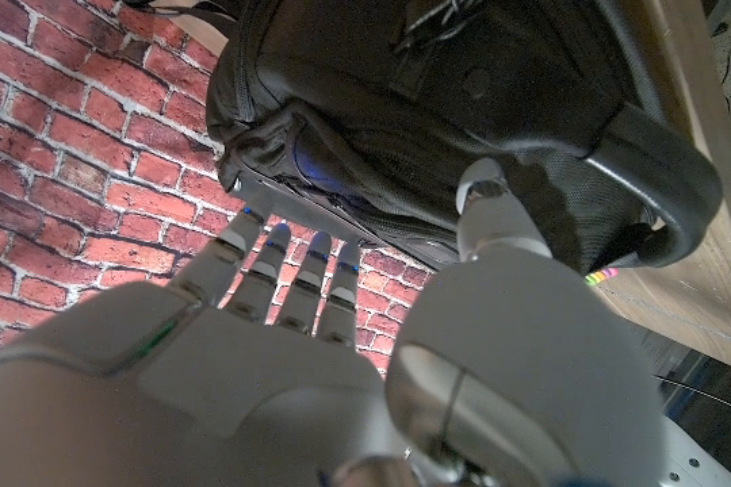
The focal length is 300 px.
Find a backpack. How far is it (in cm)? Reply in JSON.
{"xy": [371, 92], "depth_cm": 14.4}
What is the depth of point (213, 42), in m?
0.606
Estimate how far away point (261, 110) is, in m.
0.254
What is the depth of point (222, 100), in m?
0.300
